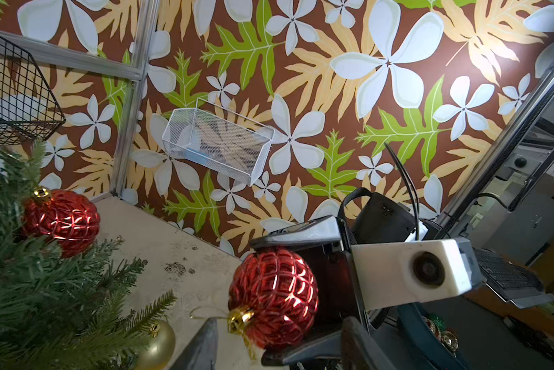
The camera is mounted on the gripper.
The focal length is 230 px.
I need to move sideways to line up with the gold bauble at x=152, y=360, and the move is 5.7 inches left.
In the wrist view, the vertical jog that puts the tool tip in line with the gold bauble at x=152, y=360 is 7.1 inches down.
Ignoring sideways offset, the red bauble at x=274, y=282 is ahead of the fingertips along the gripper's pointing direction by 1.2 inches.
